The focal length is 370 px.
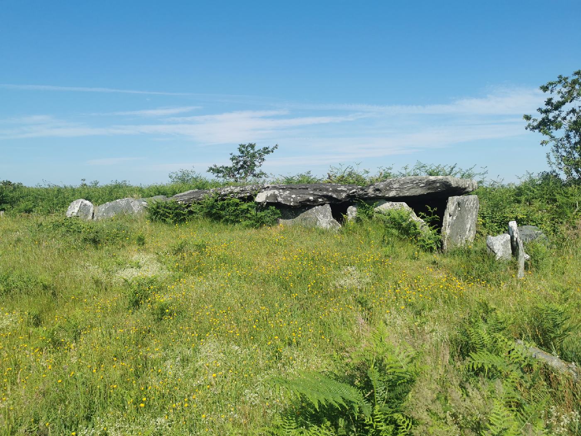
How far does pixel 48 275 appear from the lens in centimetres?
884

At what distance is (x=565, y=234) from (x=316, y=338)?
9174 millimetres

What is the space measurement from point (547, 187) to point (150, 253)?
570 inches

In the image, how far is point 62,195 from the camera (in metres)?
18.5

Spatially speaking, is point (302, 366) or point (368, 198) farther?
point (368, 198)

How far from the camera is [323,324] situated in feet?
21.8

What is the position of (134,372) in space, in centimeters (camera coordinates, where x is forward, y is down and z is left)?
(534, 225, 227)

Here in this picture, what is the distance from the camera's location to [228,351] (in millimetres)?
5805

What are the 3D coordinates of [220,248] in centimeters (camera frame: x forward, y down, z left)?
(1052, 89, 199)

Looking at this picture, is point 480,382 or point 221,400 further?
point 221,400

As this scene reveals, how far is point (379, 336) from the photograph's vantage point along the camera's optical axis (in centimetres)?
430

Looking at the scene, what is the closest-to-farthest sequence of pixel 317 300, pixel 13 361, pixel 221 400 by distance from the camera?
pixel 221 400 < pixel 13 361 < pixel 317 300

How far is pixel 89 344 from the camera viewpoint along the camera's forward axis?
234 inches

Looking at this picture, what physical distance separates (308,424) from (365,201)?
1047cm

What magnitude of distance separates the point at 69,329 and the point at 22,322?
3.79 feet

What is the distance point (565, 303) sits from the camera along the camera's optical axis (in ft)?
20.0

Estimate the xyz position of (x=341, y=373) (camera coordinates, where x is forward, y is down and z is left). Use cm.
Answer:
(452, 192, -63)

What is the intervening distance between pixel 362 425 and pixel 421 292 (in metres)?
4.51

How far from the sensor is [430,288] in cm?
775

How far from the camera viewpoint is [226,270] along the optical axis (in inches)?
363

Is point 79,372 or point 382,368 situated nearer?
point 382,368

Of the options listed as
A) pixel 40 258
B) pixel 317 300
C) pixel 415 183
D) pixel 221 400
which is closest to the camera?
pixel 221 400

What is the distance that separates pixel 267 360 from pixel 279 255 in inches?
184
